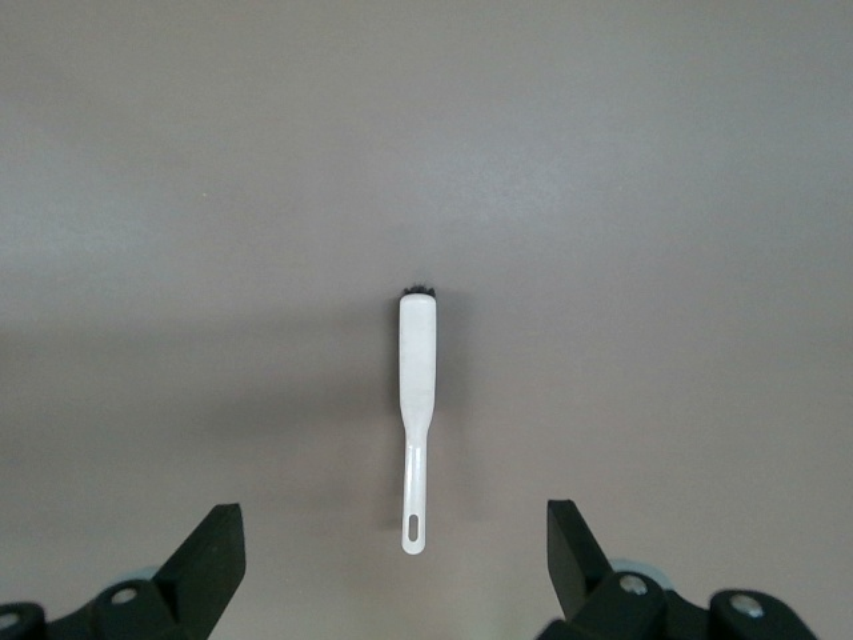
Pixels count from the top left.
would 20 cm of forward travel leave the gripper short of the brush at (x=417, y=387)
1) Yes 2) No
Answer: 1
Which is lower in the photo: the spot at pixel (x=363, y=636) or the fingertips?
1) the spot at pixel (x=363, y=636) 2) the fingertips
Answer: 1
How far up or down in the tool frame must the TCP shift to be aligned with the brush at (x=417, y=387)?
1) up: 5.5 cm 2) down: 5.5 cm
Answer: 2
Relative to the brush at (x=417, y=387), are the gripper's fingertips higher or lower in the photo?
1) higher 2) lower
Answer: 2
